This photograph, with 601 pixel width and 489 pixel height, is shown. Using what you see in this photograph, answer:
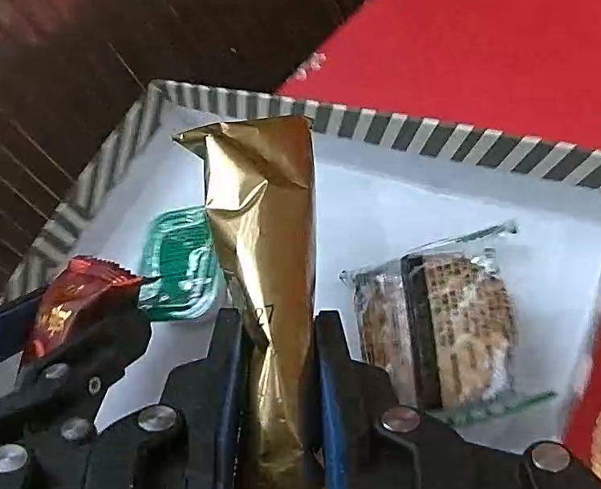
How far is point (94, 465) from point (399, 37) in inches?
9.82

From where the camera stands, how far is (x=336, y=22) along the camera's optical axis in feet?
1.810

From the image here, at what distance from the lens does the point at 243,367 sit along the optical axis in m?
0.103

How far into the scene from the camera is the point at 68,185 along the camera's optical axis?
41.9cm

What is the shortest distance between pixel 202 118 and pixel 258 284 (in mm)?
155

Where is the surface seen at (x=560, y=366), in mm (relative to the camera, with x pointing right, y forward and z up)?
(82, 139, -40)

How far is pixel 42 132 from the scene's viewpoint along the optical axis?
1.239ft

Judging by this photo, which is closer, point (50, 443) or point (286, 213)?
point (50, 443)

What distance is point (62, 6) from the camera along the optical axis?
0.336m

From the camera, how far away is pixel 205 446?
77 millimetres

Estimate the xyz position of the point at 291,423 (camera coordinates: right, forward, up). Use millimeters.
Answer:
(-2, 97, -37)

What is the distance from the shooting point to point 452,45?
23.1 centimetres

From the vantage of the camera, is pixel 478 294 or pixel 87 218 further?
pixel 87 218

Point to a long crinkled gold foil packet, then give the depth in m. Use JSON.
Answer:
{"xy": [272, 295], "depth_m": 0.113}

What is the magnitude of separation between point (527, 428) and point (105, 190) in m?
0.214

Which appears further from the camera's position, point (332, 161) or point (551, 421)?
point (332, 161)

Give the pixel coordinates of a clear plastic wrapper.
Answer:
(444, 332)

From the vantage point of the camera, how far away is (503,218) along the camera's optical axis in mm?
171

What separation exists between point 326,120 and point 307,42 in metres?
0.392
